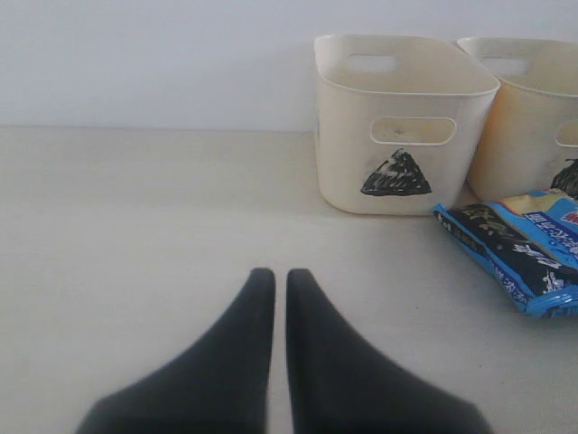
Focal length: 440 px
How far away does the point at [403, 413] sit from the point where this was shot? Answer: approximately 54 mm
what depth is the point at [339, 155] at Answer: approximately 447 mm
Is the point at [304, 48] more remote from the camera than the point at [538, 254]? Answer: yes
Please tell me the depth of the point at [415, 23] as seen from the camera. Answer: approximately 596 mm
Estimate depth: the point at [43, 60]. Answer: approximately 610 mm
